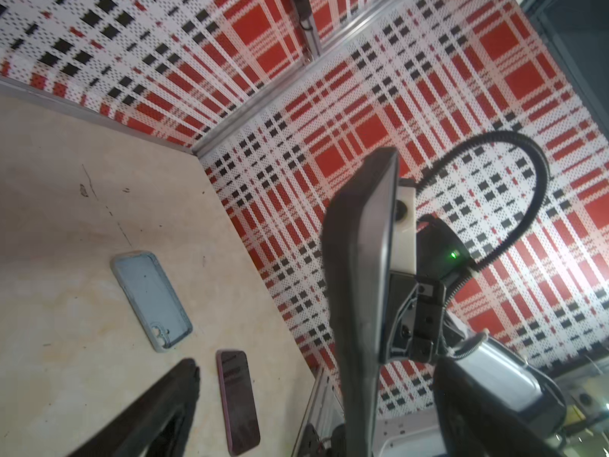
depth at the surface at <418, 70> = 67.9 centimeters
the surface at <46, 387> or the surface at <257, 117> in front = The surface at <46, 387>
the surface at <606, 191> camera depth = 59.3 centimeters
the surface at <222, 365> z-depth = 46.0 centimeters
estimated 3D distance, the surface at <418, 70> to the surface at <526, 336> = 72.2 centimeters
